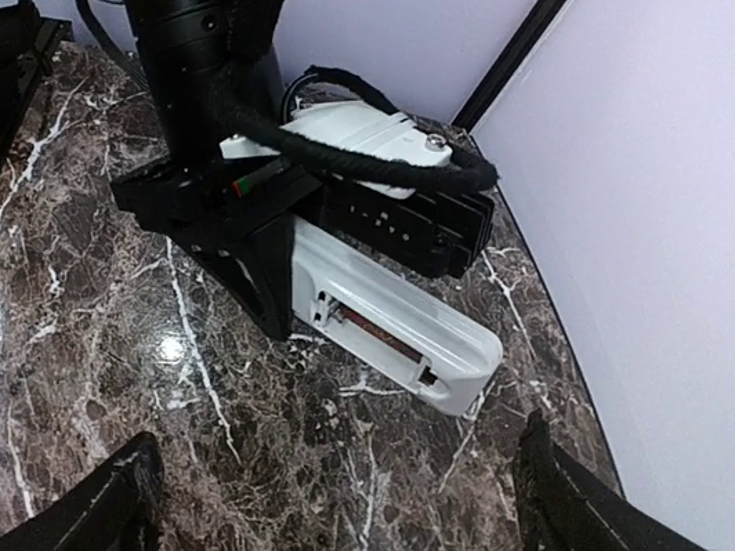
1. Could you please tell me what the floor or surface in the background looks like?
Dark brown marble with white veins
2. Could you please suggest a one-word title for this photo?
Gripping
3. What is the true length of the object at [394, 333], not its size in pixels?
93mm.
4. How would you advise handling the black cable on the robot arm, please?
Avoid pulling or snagging it
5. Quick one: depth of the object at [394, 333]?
179mm.
